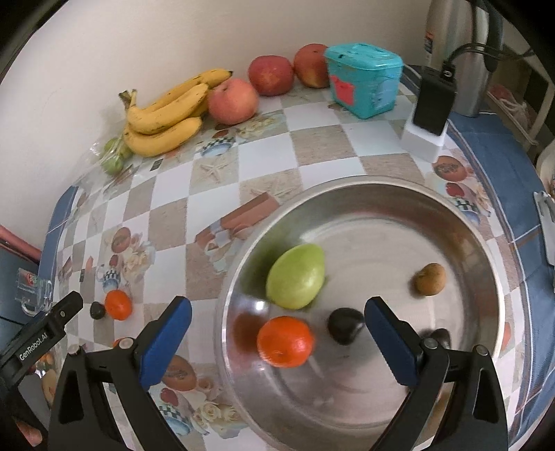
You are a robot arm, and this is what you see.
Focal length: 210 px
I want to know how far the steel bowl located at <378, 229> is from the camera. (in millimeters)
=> Roughly 173 mm.
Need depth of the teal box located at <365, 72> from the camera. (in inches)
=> Roughly 6.5 in.
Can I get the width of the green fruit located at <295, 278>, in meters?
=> Roughly 0.039 m.
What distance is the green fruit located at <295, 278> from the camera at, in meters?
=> Roughly 0.147 m.
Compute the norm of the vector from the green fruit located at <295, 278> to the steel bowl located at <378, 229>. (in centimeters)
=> Roughly 8.9 cm.
